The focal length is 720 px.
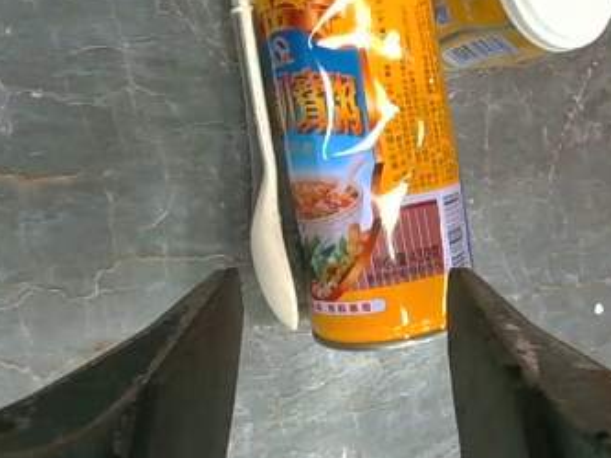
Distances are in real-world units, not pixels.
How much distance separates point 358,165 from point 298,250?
0.172ft

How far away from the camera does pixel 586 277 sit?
38.3 cm

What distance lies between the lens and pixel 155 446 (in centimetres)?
8.9

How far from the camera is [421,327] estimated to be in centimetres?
24.7

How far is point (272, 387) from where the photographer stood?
291 mm

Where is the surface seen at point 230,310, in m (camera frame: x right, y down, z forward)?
(-0.014, 0.015, 0.137)

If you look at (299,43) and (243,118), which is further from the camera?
(243,118)

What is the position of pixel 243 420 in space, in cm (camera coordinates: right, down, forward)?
(-2.4, 7.5, 28.5)

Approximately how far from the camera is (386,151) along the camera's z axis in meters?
0.240

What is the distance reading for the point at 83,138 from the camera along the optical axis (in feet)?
0.822

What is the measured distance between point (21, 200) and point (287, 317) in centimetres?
10.0

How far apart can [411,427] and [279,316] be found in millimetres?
100

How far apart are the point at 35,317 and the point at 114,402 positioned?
17.4 centimetres

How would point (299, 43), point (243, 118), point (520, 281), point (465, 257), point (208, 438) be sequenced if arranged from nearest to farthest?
point (208, 438) < point (299, 43) < point (465, 257) < point (243, 118) < point (520, 281)

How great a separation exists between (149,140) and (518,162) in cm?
18.7

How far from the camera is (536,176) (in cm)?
36.1

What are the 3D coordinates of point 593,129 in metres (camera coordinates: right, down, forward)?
(0.158, -0.055, 0.381)

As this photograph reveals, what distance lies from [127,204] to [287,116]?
6.5 cm

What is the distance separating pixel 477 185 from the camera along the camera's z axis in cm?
34.1

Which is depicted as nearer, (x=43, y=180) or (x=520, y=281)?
(x=43, y=180)

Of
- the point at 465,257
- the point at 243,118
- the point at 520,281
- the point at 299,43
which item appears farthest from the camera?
the point at 520,281

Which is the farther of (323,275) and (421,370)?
(421,370)

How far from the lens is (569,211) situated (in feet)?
1.226
